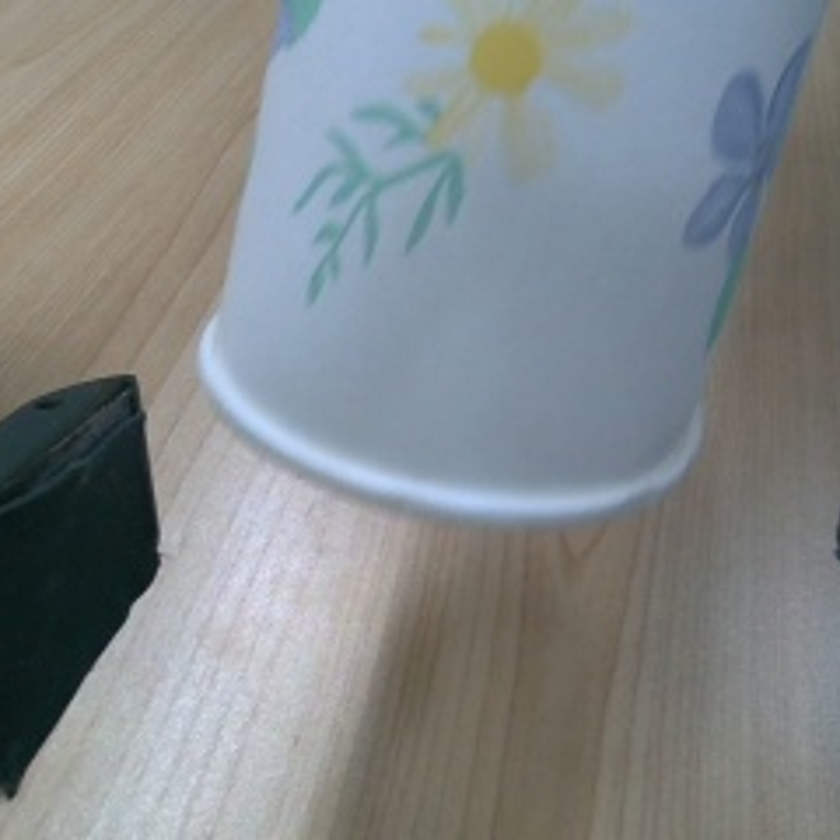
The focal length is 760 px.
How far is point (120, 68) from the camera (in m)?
0.286
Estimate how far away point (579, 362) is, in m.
0.081
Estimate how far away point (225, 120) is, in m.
0.268
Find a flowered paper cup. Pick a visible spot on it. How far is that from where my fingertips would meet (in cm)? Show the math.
Where the fingertips would meet: pixel (519, 433), depth ≈ 11.2 cm
Flowered paper cup: pixel (519, 148), depth ≈ 7.1 cm
Ahead = object depth − fingertip depth = 7.1 − 11.2 = -4.1 cm
Right of the fingertips ≈ -0.3 cm
Down from the fingertips ≈ -2.7 cm
Total distance = √(ahead² + right² + down²) = √((-4.1)² + (-0.3)² + (-2.7)²) = 4.9 cm
